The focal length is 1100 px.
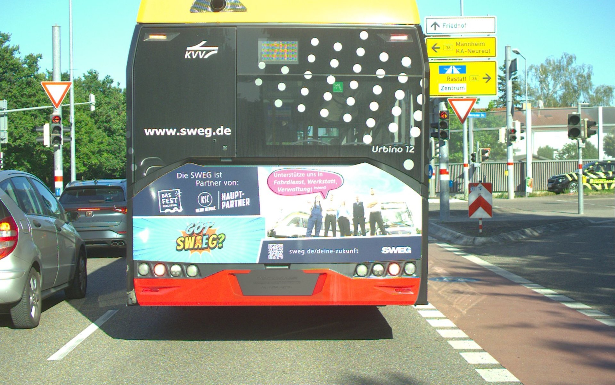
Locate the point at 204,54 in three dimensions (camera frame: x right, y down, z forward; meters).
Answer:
(-0.83, -1.09, 9.00)

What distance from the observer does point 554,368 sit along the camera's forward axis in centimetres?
859

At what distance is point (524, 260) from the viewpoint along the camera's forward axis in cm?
1902

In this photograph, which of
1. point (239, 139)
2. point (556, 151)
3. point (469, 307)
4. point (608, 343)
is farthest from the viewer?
point (556, 151)

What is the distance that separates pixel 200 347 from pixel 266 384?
1.71 meters

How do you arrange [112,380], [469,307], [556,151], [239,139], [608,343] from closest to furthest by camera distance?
[112,380], [239,139], [608,343], [469,307], [556,151]

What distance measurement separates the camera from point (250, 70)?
904 centimetres

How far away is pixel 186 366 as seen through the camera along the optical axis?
8.68 m

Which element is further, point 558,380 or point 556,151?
point 556,151

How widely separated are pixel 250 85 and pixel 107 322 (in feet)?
11.3

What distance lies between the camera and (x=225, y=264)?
9.07 metres

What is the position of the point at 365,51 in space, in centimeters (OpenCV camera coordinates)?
(49, -112, 904)

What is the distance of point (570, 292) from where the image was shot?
14147 millimetres

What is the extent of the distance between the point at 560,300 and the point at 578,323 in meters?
2.04

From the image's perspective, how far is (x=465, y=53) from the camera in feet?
101

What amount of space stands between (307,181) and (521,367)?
236 cm

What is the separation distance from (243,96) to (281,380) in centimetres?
235

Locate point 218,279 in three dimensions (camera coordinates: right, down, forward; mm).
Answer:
(-720, 747, 9083)

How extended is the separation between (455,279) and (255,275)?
704cm

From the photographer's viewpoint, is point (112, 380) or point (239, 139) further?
point (239, 139)

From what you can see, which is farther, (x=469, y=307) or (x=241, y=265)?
(x=469, y=307)

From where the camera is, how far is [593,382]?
807 cm

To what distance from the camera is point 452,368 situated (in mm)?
8632
